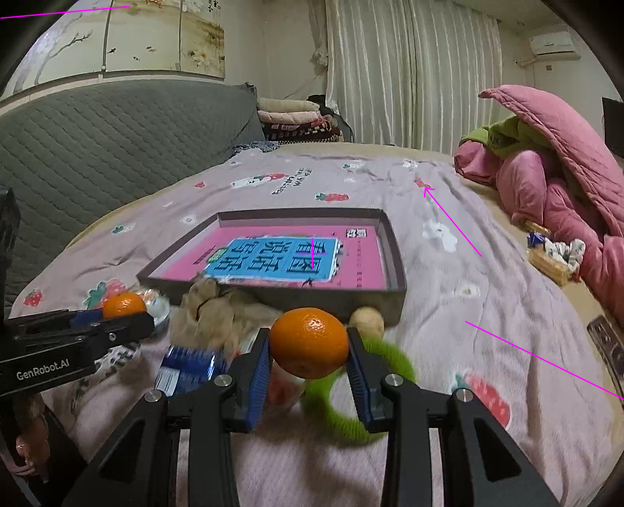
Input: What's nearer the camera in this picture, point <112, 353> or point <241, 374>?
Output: point <241, 374>
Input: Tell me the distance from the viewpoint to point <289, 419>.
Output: 143 mm
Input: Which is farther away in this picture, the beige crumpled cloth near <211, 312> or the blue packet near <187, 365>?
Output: the beige crumpled cloth
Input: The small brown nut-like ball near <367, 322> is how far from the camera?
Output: 178 mm
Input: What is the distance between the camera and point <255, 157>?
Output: 980 mm
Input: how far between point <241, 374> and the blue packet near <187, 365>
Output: 108 mm
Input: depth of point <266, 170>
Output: 766 mm
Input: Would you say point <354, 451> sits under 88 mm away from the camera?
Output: no
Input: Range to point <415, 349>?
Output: 177 mm
